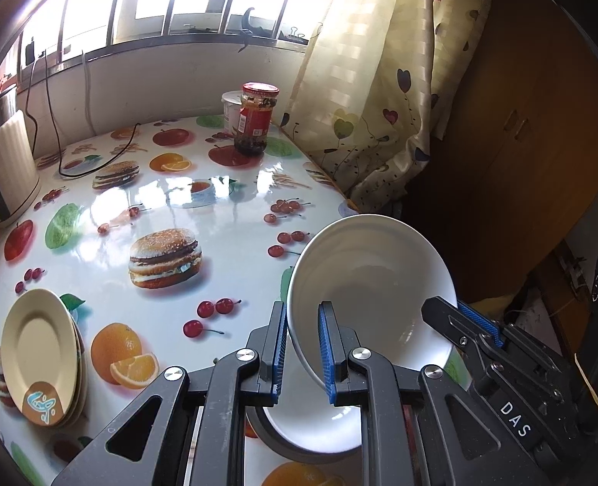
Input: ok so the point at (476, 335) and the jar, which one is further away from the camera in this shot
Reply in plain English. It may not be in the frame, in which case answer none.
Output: As for the point at (476, 335) and the jar, the farther away is the jar.
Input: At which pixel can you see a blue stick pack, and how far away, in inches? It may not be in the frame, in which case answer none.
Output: none
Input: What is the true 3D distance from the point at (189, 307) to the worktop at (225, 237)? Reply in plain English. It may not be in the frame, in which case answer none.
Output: The point at (189, 307) and the worktop at (225, 237) are 4 in apart.
